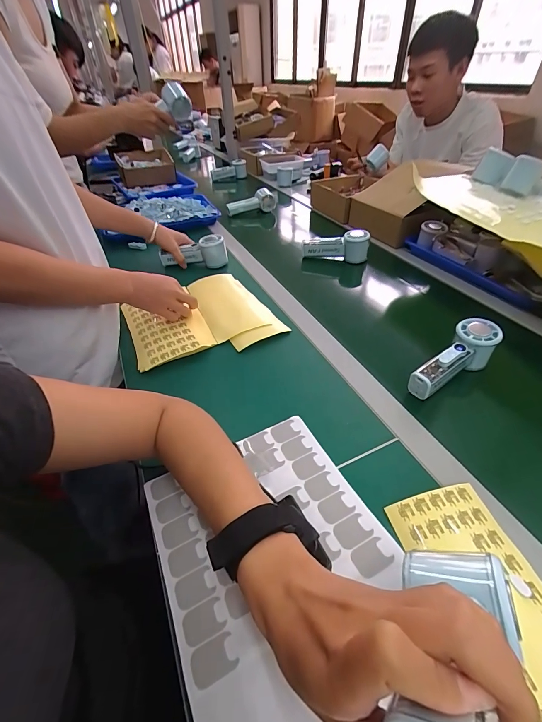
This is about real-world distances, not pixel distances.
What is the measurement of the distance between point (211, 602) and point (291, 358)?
33.5 centimetres

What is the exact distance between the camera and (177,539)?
12.47 inches

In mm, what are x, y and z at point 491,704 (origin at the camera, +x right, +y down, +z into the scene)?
(83, 129, 122)

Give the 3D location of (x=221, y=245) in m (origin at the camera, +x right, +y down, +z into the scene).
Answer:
(-0.112, -0.261, 0.733)

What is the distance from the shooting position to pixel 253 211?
100.8 cm

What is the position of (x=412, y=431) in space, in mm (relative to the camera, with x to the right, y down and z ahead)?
(180, 90, 415)

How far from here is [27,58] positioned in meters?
0.658

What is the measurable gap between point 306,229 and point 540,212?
67.6 cm

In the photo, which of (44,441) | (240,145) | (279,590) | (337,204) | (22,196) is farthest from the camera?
(240,145)

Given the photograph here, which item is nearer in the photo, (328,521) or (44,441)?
(44,441)

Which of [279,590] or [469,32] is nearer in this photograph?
[279,590]

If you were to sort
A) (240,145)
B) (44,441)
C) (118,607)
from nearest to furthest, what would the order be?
1. (44,441)
2. (118,607)
3. (240,145)

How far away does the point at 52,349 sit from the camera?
0.468 metres

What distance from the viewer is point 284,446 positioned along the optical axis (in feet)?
1.263

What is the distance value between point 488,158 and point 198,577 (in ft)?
2.941

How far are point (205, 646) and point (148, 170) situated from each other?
54.54 inches

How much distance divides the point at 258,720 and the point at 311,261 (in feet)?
2.480

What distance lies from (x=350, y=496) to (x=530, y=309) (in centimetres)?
51.2

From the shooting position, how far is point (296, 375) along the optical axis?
20.08 inches

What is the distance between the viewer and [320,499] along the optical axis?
33.6 centimetres

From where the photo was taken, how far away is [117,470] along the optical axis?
656mm

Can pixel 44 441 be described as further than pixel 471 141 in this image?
No

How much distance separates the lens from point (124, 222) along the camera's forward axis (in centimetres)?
66.5
